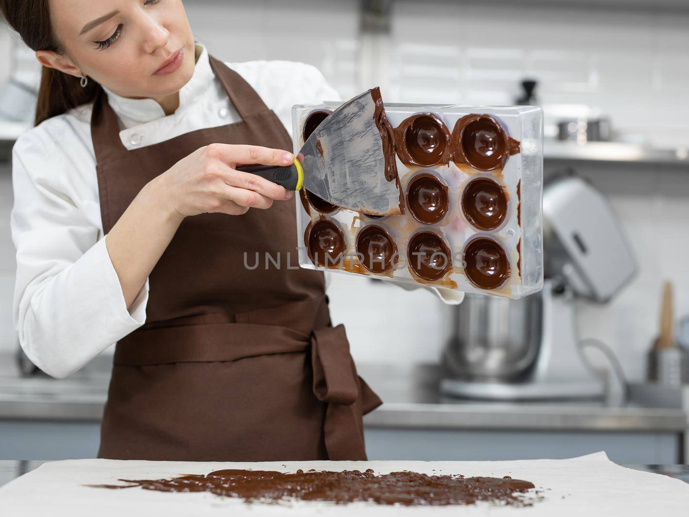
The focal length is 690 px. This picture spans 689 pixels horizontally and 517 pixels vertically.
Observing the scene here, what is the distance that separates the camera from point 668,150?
6.59ft

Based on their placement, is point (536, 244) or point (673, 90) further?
point (673, 90)

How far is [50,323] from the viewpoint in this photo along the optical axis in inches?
33.9

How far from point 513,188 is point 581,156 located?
1.29m

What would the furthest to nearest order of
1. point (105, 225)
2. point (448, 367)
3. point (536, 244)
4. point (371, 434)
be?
point (448, 367)
point (371, 434)
point (105, 225)
point (536, 244)

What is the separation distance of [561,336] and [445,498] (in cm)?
126

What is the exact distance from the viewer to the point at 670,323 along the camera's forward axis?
211cm

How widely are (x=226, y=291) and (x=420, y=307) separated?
50.0 inches

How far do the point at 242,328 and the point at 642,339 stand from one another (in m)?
1.67

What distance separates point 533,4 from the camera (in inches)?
88.1

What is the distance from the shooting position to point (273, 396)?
0.99 meters

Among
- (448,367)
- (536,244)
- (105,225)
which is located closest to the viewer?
(536,244)

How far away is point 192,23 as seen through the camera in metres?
2.20

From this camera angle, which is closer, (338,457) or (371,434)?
(338,457)

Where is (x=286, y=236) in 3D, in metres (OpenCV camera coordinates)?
(-0.09, -0.03, 1.06)

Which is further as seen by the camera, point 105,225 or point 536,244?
point 105,225

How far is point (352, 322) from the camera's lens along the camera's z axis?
2.20 metres

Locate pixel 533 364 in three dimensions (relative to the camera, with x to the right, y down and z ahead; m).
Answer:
(0.52, 0.29, 1.89)

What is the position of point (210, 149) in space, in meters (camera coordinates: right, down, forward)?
(-0.16, -0.13, 0.83)

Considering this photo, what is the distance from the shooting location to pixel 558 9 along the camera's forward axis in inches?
88.7

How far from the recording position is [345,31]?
7.31 feet

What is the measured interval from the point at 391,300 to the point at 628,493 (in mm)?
1426

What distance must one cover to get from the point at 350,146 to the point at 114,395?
0.51 metres
